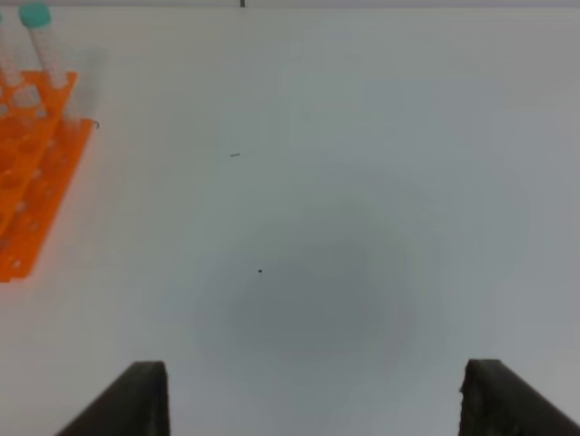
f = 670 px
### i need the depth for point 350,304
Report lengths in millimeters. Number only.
442

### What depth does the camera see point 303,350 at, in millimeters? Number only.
419

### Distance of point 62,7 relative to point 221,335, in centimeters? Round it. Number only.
43

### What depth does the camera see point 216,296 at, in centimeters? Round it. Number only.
45

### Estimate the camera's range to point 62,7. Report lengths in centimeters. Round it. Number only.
69

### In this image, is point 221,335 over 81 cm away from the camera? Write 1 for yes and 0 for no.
0

